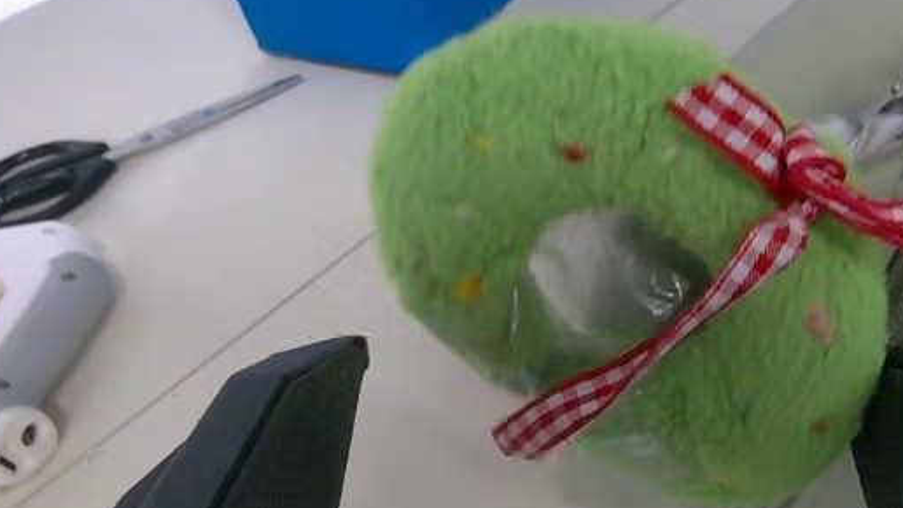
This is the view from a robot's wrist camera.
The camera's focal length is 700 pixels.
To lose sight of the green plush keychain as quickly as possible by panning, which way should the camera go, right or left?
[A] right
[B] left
B
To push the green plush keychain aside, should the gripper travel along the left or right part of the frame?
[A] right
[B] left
A
